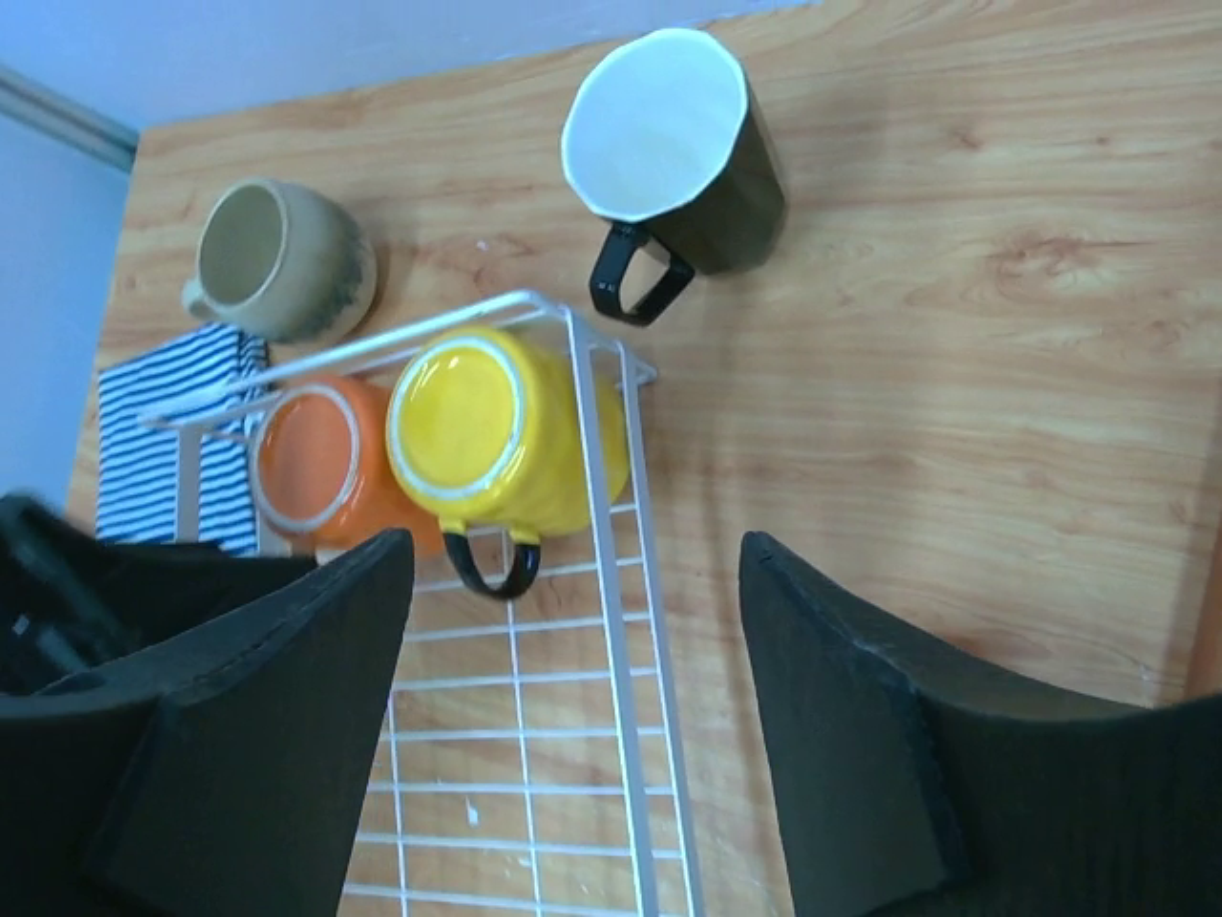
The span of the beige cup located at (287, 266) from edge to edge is 0.113 metres.
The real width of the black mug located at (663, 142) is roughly 0.084 metres.
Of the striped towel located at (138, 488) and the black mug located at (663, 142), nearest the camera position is the black mug.
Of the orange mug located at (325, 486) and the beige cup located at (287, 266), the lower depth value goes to the orange mug.
